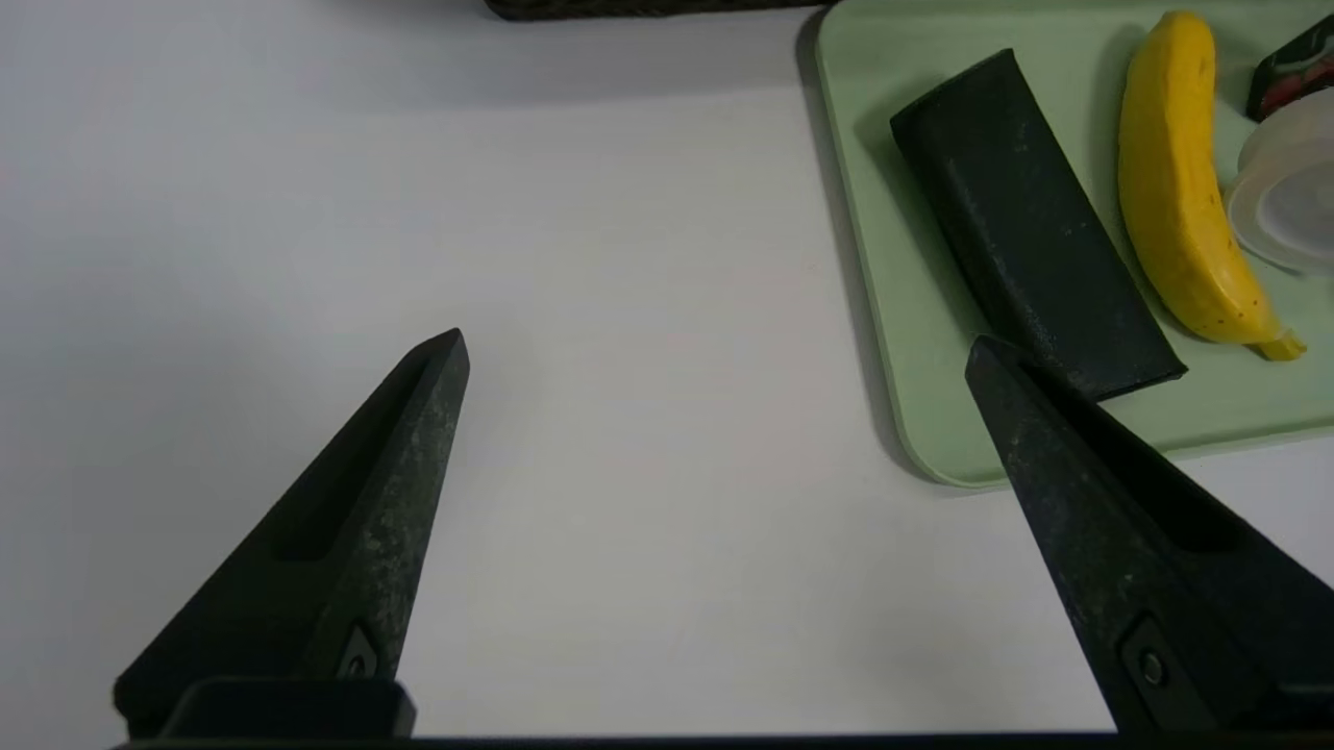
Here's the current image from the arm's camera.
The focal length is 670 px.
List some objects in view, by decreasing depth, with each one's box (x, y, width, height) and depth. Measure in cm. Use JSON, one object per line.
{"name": "green tray", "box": [817, 0, 517, 486], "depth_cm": 36.9}
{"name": "yellow banana", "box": [1118, 11, 188, 349], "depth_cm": 32.8}
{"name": "black rectangular block", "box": [891, 50, 295, 349], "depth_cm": 31.6}

